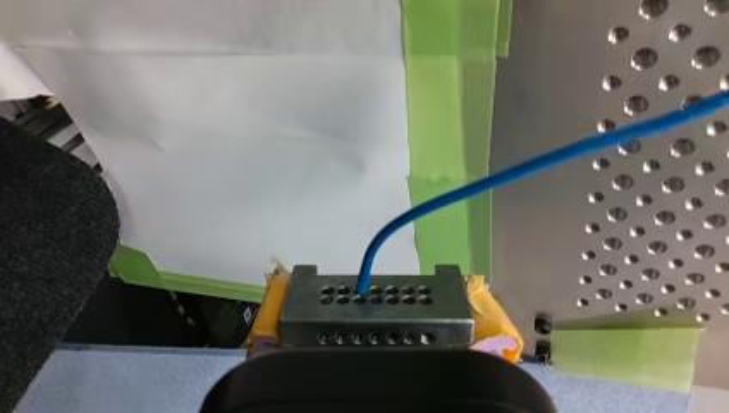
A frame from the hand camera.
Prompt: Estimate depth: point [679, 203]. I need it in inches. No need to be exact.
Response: Around 9 in.

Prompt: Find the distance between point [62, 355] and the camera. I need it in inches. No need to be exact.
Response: Around 17 in.

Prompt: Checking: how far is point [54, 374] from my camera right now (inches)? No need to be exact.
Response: Around 17 in.

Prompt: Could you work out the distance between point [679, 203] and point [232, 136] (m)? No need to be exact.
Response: Around 0.24 m.

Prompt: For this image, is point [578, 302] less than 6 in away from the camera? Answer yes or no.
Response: No.

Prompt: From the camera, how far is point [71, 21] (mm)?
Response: Around 304 mm.

